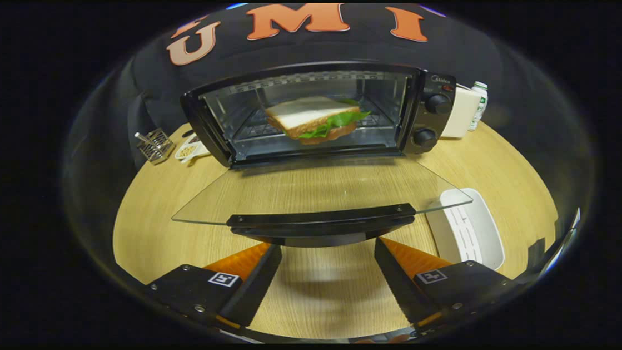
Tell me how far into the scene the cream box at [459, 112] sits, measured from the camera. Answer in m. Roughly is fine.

Looks like 0.25 m.

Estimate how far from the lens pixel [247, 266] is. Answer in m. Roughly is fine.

That's 0.10 m.

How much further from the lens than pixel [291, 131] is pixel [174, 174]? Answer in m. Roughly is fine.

Depth difference is 0.16 m.

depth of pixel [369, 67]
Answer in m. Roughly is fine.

Around 0.16 m.

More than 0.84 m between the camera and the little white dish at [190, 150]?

No.

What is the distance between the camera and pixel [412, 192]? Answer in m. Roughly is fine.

I'd estimate 0.24 m.

